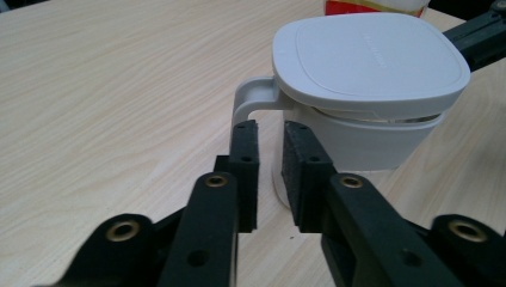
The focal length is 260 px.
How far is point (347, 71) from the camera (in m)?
0.12
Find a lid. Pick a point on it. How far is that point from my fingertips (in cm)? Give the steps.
Where the fingertips would meet: at (276, 148), depth ≈ 11.2 cm
Lid: at (368, 65), depth ≈ 12.1 cm
Forward = object depth − fingertip depth = 12.1 − 11.2 = 0.9 cm
Right of the fingertips ≈ 4.4 cm
Down from the fingertips ≈ -3.9 cm
Straight-line distance = √(forward² + right² + down²) = √(0.9² + 4.4² + (-3.9)²) = 5.9 cm
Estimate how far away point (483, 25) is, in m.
0.14
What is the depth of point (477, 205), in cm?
21.1
